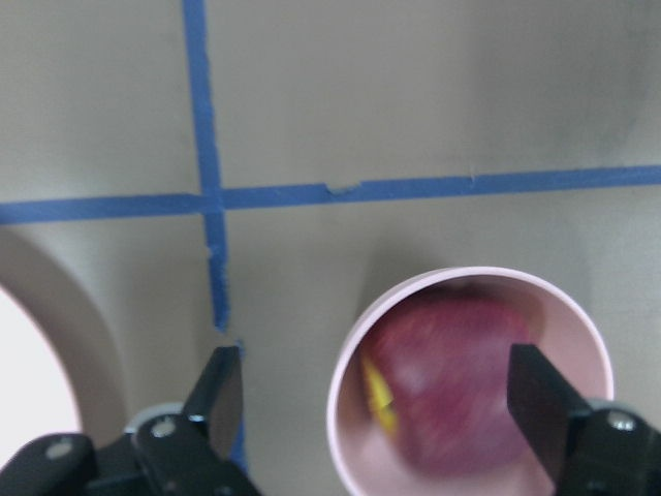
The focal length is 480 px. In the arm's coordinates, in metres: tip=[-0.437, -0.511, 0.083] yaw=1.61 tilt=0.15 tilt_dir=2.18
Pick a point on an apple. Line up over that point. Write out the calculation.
Apple: pixel (435, 357)
Going straight down, the gripper lands at: (360, 335)
Gap right in the image ≈ 0.030 m
Gap up in the image ≈ -0.010 m
Image right, in the arm's axes = (cos(yaw), sin(yaw)) = (cos(1.61), sin(1.61)) = (-0.039, 0.999)
Image up, in the arm's axes = (-sin(yaw), cos(yaw)) = (-0.999, -0.039)
Move = gap right × image right + gap up × image up = 0.030 × (-0.039, 0.999) + (-0.010) × (-0.999, -0.039) = (0.009, 0.030) m
Goal = tip + move = (-0.437, -0.511) + (0.009, 0.030) = (-0.428, -0.481) m
Distance to move = √(0.009² + 0.030²) = 0.031 m
Lined up to begin with (within 0.02 m)? 0.031 ≥ 0.02, so no
